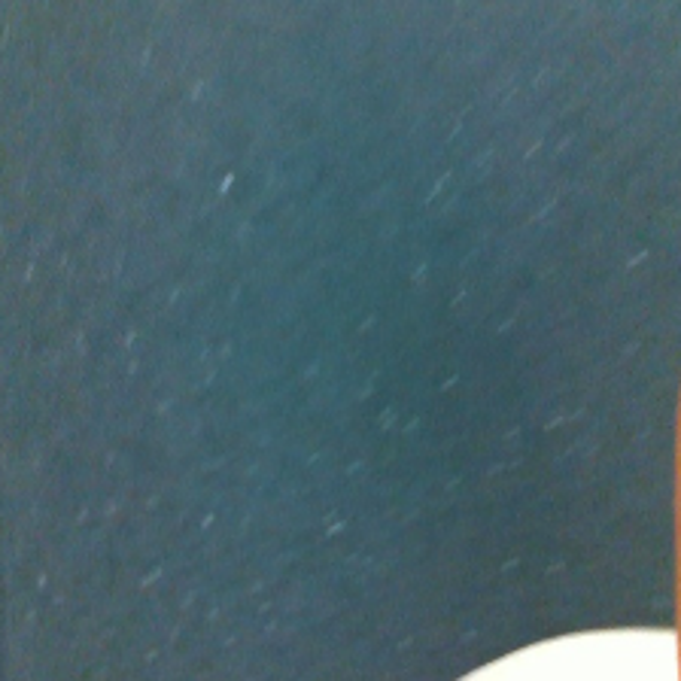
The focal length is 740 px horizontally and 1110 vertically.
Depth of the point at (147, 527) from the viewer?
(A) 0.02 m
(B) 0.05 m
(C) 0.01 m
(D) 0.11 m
(D) 0.11 m
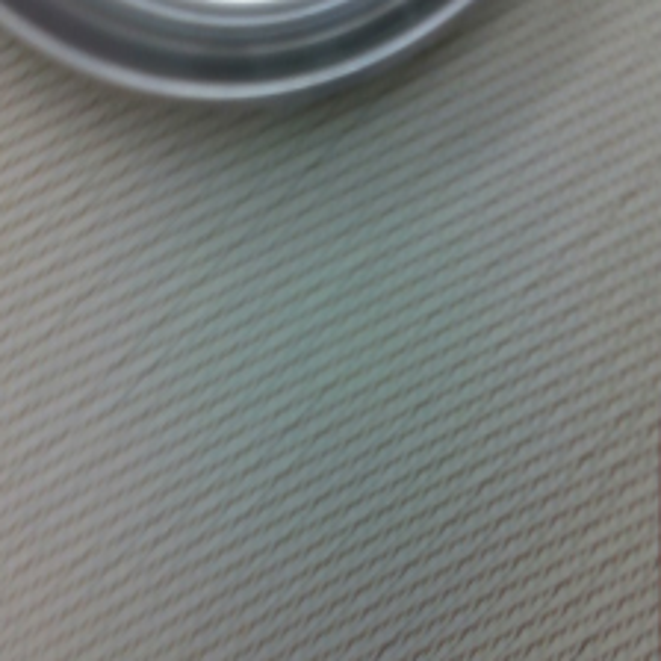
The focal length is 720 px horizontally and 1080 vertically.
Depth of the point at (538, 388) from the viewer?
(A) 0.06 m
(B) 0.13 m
(B) 0.13 m
